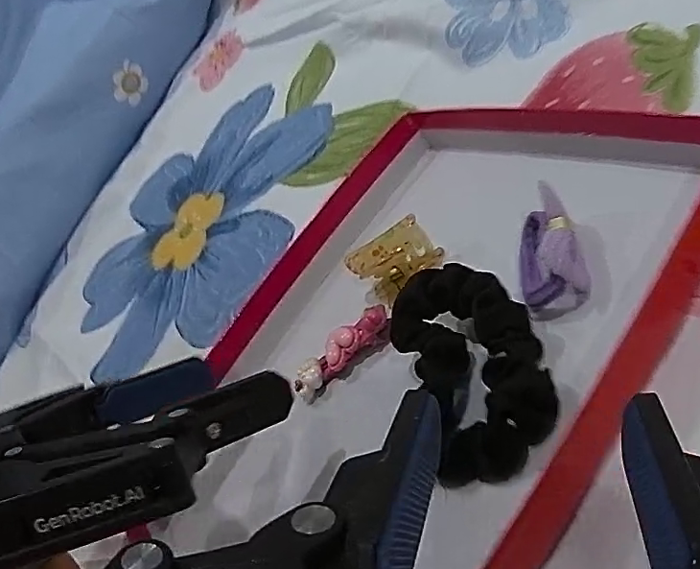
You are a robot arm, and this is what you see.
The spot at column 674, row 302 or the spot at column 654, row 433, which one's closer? the spot at column 654, row 433
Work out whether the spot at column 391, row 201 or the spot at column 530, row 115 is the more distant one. the spot at column 391, row 201
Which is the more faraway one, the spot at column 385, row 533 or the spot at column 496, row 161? the spot at column 496, row 161
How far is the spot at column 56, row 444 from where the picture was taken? 0.169 m
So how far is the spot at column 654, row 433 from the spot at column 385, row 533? 0.051 m
